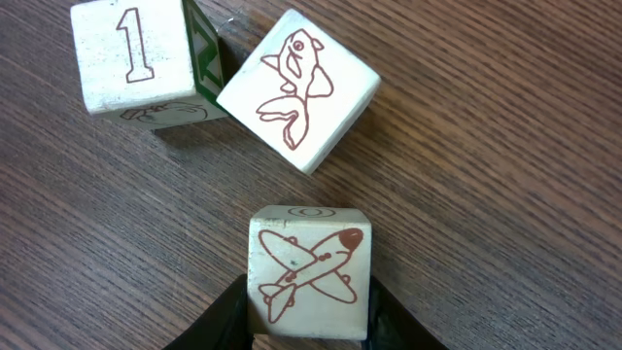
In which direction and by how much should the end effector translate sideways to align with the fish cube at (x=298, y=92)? 0.002 meters left.
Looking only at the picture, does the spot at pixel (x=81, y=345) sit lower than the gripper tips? Yes.
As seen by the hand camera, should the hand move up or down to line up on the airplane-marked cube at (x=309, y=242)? Up.
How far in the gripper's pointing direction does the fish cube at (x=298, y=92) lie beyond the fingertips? 0.007 meters.
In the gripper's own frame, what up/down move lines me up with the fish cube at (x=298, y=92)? 0.057 meters up.
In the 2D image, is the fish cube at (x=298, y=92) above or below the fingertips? Above.
